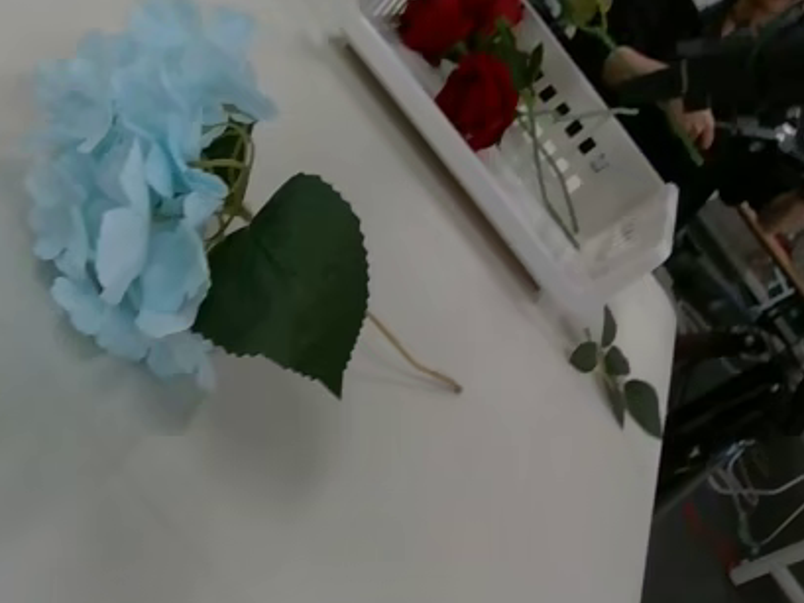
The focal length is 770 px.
If you numbered the leaf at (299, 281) and the red bloom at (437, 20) from left to right, which would get number 1: the leaf or the red bloom?

the leaf

Coming at the red bloom from the same side as the leaf: is that the right or left in the camera image?

left

If the leaf were put where the red rose at (480, 99) is and the red rose at (480, 99) where the leaf is, would the red rose at (480, 99) be moving toward the camera?

yes

Suppose a depth-based mist overlay is applied to the picture. Which of the red rose at (480, 99) or the leaf would be hidden less by the mist?

the leaf

